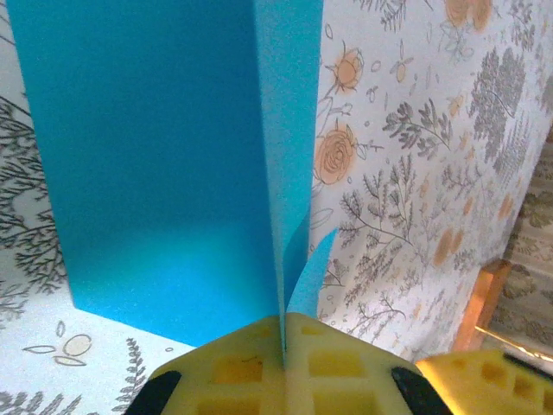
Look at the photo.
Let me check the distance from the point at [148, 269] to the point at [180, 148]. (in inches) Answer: Approximately 1.4 inches
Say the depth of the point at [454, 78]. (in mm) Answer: Approximately 232 millimetres
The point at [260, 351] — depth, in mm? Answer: Approximately 71 millimetres
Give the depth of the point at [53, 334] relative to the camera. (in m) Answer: Approximately 0.094 metres
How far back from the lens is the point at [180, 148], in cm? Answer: Approximately 9.0 centimetres
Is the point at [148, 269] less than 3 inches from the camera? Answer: Nope
